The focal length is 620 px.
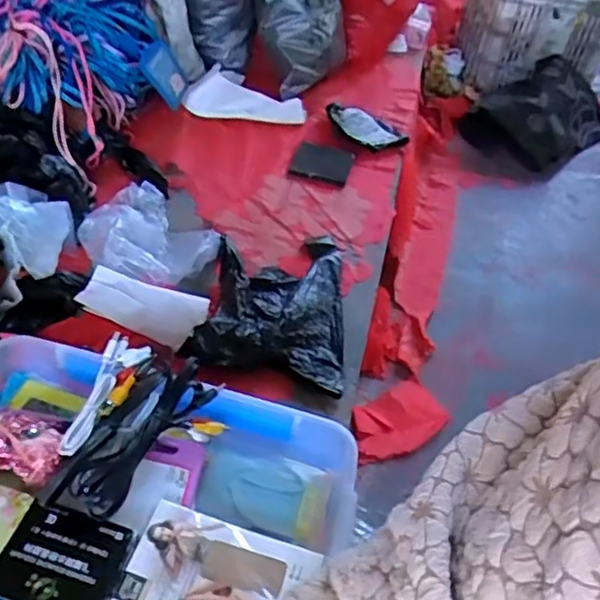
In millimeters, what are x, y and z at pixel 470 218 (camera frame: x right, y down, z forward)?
(381, -182, 1420)

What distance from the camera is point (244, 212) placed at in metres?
0.975

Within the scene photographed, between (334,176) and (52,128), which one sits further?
(334,176)

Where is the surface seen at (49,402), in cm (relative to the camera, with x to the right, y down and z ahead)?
(-24.7, 10.1, 60.2)

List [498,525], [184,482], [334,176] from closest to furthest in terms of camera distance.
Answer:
[498,525]
[184,482]
[334,176]

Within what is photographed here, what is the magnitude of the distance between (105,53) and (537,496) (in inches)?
39.47

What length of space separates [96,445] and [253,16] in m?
0.974

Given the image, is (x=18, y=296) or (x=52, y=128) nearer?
(x=18, y=296)

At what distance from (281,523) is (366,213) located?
0.591 metres

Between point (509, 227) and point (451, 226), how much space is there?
0.127 metres

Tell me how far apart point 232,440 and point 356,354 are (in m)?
0.262

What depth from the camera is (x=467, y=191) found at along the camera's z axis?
147.2 centimetres

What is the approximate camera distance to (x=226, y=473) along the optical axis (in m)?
0.566

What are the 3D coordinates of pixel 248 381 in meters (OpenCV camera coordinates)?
(-0.061, 0.095, 0.726)

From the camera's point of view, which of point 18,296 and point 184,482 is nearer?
point 184,482

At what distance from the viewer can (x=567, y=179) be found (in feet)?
5.224

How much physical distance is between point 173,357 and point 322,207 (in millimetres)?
401

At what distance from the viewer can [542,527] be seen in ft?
0.649

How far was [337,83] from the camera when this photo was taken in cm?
130.1

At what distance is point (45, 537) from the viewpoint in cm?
47.4

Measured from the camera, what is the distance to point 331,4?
1228 mm

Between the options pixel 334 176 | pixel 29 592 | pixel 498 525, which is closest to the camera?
pixel 498 525

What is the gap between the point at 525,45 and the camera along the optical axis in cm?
180.7
